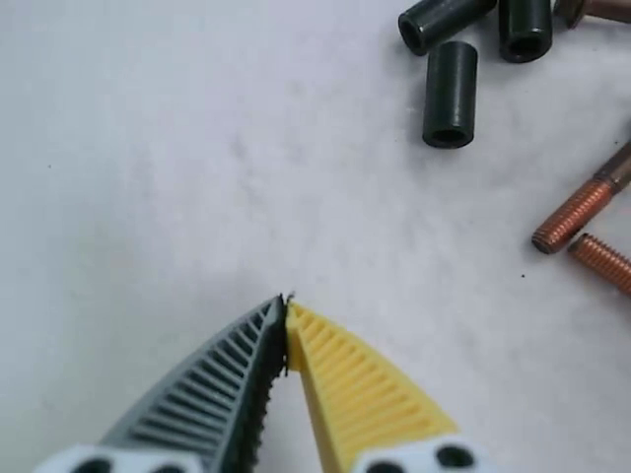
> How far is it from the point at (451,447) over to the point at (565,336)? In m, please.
0.093 m
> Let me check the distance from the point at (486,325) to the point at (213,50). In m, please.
0.183 m
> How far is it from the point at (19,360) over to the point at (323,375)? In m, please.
0.167 m
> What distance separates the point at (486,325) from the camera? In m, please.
0.157 m
